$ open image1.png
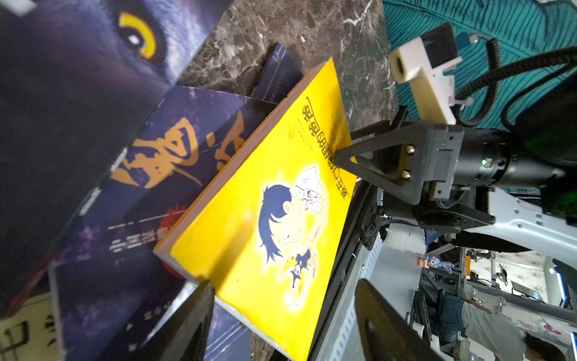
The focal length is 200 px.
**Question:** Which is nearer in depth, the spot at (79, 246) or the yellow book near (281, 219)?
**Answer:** Out of the spot at (79, 246) and the yellow book near (281, 219), closest to the camera is the spot at (79, 246).

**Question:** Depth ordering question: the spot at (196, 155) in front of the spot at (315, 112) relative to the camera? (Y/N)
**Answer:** Y

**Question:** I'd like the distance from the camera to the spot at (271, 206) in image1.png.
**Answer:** Along the camera's viewing axis, the spot at (271, 206) in image1.png is 13.5 cm out.

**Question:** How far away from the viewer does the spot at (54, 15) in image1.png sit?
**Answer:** In camera coordinates, the spot at (54, 15) in image1.png has a depth of 8.3 cm.

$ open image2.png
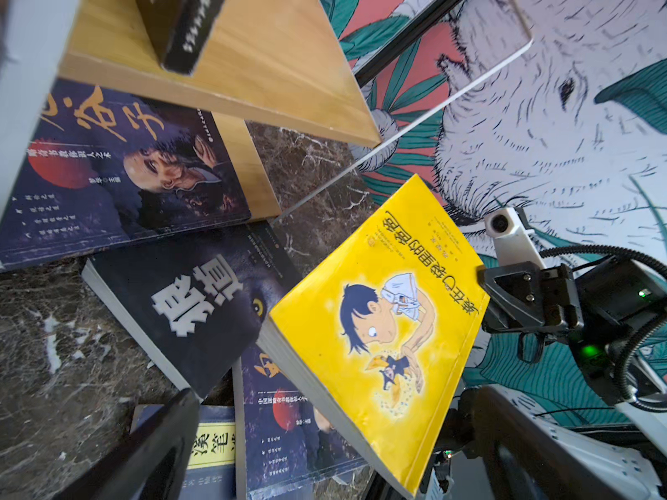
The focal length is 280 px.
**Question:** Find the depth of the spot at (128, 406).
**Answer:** The picture puts the spot at (128, 406) at a depth of 23.3 cm.

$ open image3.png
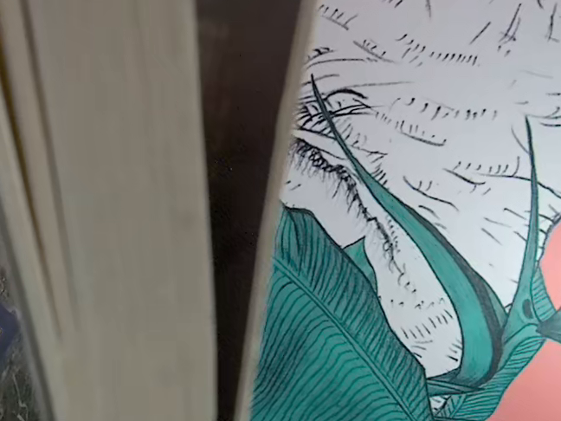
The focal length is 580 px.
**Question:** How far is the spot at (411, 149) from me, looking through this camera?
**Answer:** Measured from the camera, the spot at (411, 149) is 76.7 cm away.

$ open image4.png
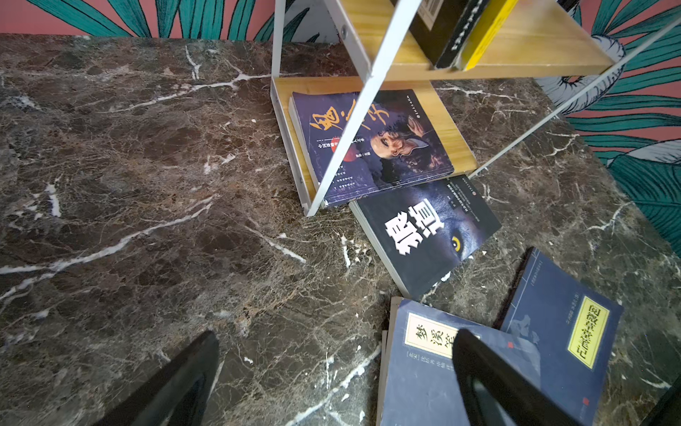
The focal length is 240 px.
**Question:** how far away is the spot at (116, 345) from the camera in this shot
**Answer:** The spot at (116, 345) sits 21.8 cm from the camera.

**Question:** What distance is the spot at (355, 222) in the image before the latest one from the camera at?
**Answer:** The picture puts the spot at (355, 222) in the image before the latest one at a depth of 78.9 cm.

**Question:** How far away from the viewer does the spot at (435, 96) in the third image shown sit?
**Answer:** The estimated depth of the spot at (435, 96) in the third image shown from the camera is 75.3 cm.

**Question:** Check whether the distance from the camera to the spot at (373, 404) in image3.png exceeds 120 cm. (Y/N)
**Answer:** N

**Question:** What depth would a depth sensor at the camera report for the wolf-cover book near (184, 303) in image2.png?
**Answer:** The wolf-cover book near (184, 303) in image2.png sits 27.5 cm from the camera.

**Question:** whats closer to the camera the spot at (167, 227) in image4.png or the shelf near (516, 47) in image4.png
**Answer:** Of the shelf near (516, 47) in image4.png and the spot at (167, 227) in image4.png, the one nearer the lens is the shelf near (516, 47) in image4.png.

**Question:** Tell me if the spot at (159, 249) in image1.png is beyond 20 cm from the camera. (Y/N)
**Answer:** N

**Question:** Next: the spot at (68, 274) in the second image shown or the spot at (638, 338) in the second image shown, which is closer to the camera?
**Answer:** Comparing the spot at (68, 274) in the second image shown with the spot at (638, 338) in the second image shown, the nearer to the camera is the spot at (68, 274) in the second image shown.

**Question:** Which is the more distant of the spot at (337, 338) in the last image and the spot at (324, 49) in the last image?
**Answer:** Measured from the camera, the farther of the spot at (337, 338) in the last image and the spot at (324, 49) in the last image is the spot at (324, 49) in the last image.

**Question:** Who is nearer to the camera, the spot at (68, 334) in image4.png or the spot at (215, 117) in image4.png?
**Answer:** Between the spot at (68, 334) in image4.png and the spot at (215, 117) in image4.png, the one that comes first in depth is the spot at (68, 334) in image4.png.

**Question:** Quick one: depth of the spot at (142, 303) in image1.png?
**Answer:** The distance from the camera to the spot at (142, 303) in image1.png comes out to 9.7 cm.

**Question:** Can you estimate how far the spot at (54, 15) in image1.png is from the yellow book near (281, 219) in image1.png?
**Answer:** In the real scene, the yellow book near (281, 219) in image1.png and the spot at (54, 15) in image1.png are separated by 14.2 cm, point to point.

